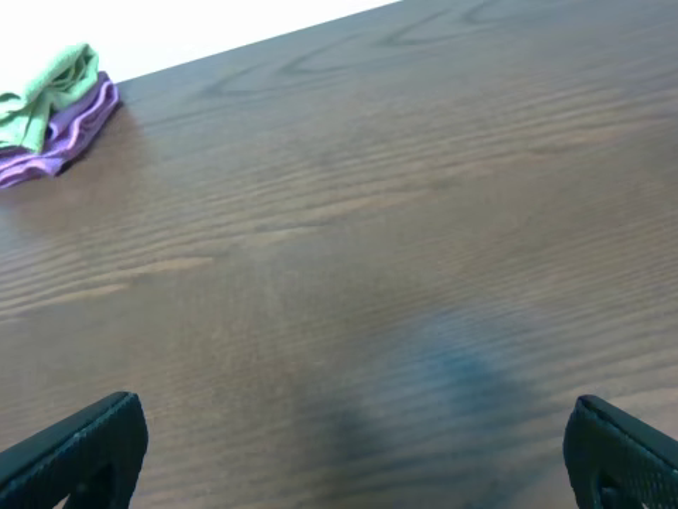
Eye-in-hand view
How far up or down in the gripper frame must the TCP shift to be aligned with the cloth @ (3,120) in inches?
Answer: 0.2in up
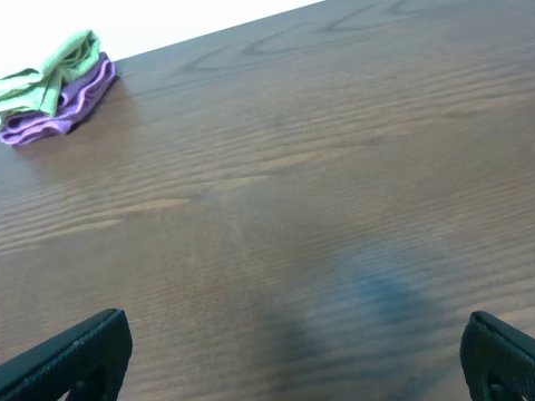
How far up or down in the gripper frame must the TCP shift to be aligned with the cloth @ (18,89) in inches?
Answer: 0.5in up
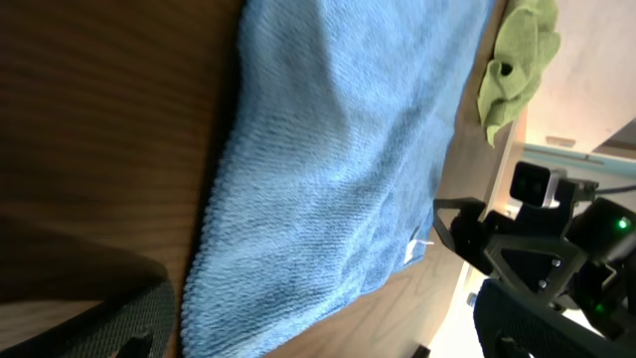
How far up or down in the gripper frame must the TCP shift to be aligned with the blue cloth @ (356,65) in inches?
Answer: 2.1in up
